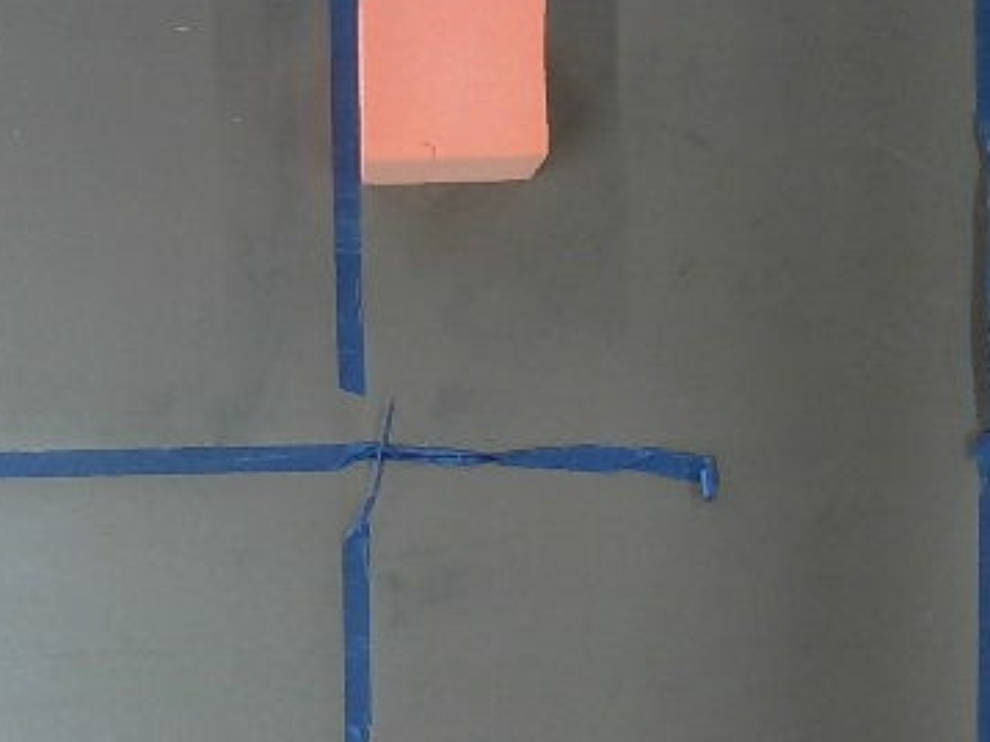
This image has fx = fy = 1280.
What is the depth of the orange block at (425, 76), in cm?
41.5
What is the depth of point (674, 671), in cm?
48.2
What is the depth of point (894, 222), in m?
0.474
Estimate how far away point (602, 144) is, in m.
0.475
